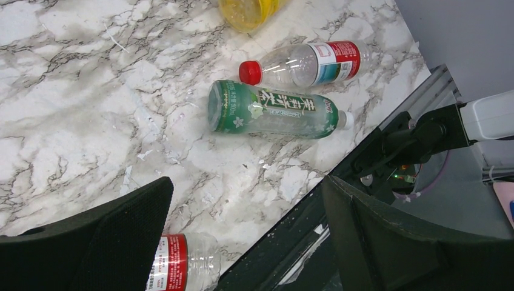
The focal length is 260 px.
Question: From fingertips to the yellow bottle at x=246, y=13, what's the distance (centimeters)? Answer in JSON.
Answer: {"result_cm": 27.8}

